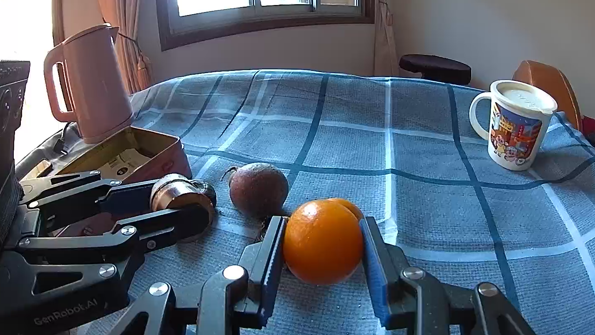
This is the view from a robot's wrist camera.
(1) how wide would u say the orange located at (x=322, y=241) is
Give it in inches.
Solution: 1.3
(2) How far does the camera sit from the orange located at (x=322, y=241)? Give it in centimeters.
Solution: 9.7
